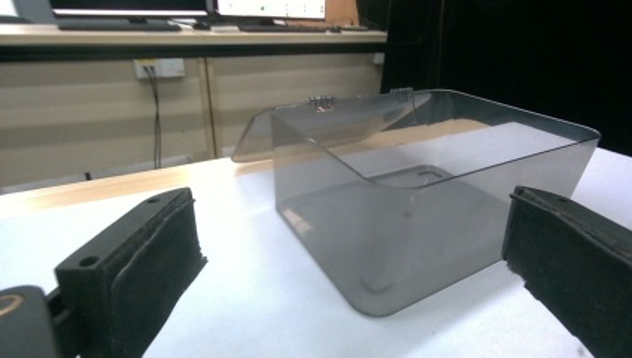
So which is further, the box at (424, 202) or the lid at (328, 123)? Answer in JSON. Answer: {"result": "lid"}
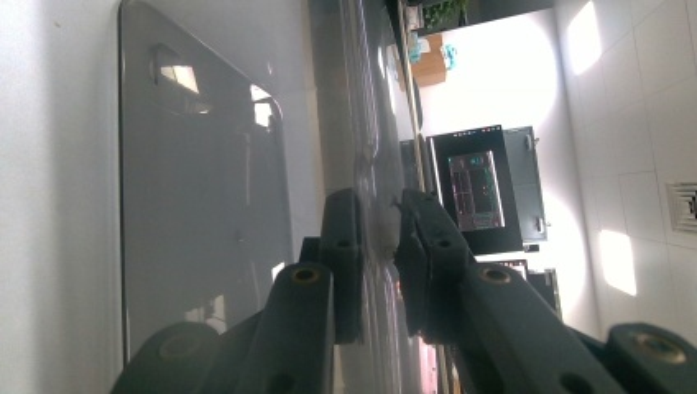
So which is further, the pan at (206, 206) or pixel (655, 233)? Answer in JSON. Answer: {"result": "pixel (655, 233)"}
